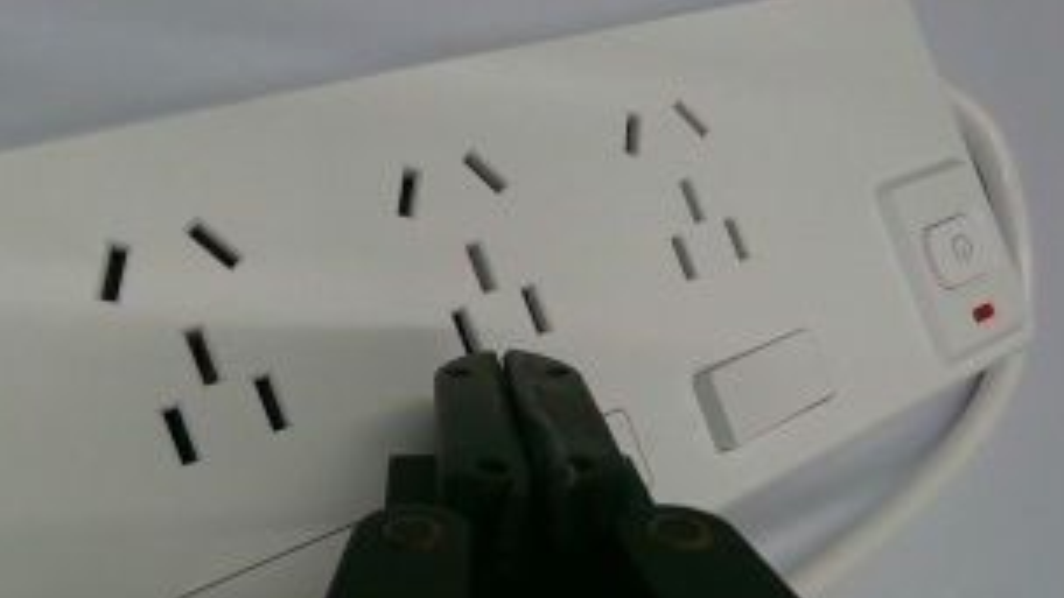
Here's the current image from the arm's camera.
Operator: Should a person facing the camera turn right to look at the power strip seen at (96, 340)?
Robot: yes
Operator: If the power strip seen at (96, 340) should be pushed away from the switch seen at (771, 386), do the fingers go on its left or right side in the camera image?
Robot: right
